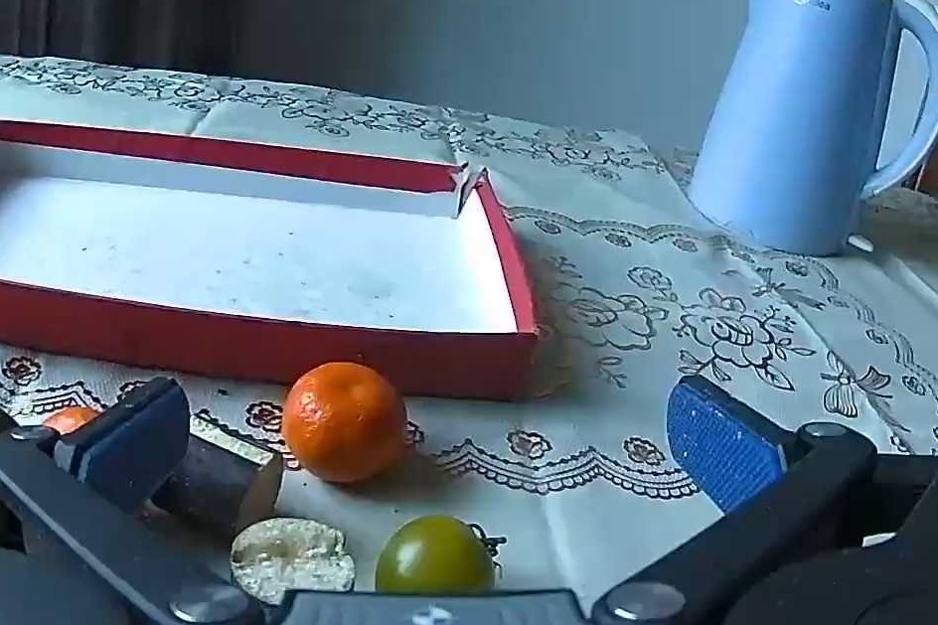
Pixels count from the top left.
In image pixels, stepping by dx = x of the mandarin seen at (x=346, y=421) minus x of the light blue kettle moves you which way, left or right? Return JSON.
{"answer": "left"}
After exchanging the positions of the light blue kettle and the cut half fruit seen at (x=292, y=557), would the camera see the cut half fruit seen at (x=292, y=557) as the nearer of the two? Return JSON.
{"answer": "no"}
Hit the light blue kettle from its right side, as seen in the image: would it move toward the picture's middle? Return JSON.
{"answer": "yes"}
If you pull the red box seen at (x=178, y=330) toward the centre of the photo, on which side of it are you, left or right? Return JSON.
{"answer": "right"}
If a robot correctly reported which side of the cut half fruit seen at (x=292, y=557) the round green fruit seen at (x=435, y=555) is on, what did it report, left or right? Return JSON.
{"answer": "right"}
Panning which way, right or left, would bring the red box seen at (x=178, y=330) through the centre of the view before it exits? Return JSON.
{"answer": "left"}
